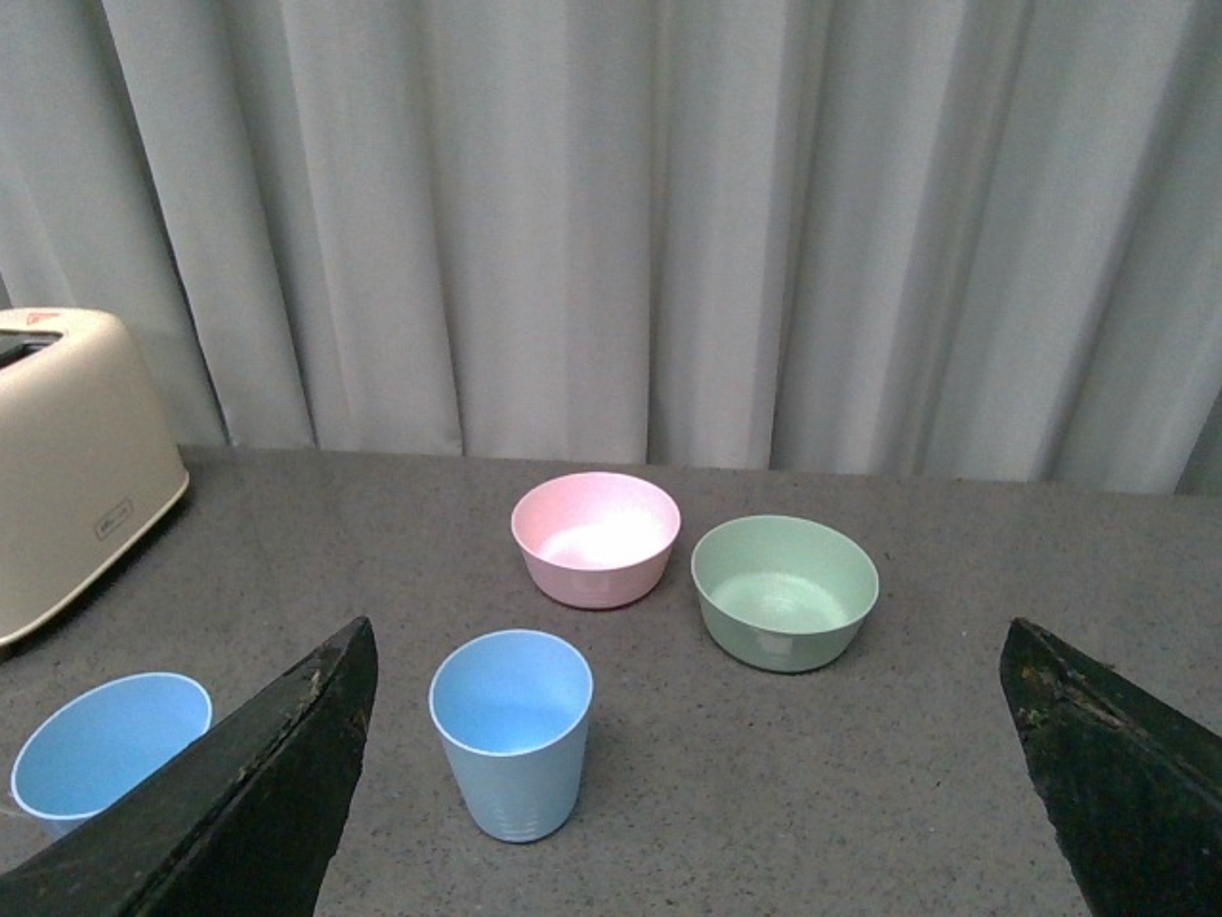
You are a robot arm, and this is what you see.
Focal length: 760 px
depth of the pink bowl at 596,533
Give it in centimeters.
59.9 centimeters
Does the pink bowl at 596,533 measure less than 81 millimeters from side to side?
no
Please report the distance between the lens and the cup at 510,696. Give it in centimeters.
40.5 centimeters
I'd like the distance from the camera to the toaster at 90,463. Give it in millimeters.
528 millimeters
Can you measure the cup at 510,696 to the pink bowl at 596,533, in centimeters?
21.0 centimeters
